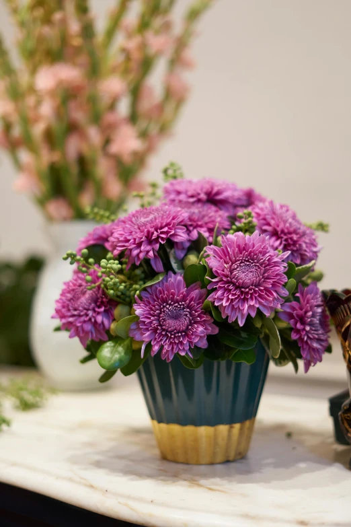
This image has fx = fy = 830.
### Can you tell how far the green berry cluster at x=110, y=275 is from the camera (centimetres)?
71.3 cm

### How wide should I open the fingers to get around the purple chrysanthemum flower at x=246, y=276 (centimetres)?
6.7 cm

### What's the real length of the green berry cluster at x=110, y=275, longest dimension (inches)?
2.8 in

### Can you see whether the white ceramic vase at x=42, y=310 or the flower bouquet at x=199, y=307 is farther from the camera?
The white ceramic vase

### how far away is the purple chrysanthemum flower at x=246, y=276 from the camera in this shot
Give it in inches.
25.8 in

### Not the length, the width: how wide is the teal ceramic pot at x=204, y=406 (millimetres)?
100 mm

